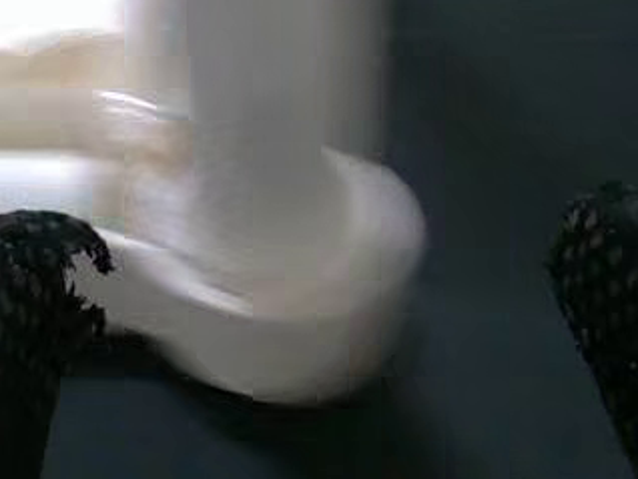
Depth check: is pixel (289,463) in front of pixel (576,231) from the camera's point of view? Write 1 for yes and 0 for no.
0
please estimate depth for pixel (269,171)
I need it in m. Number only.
0.149
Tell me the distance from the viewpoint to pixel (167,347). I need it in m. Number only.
0.179
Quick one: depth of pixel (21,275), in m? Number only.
0.079
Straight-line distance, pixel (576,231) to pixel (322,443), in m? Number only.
0.095
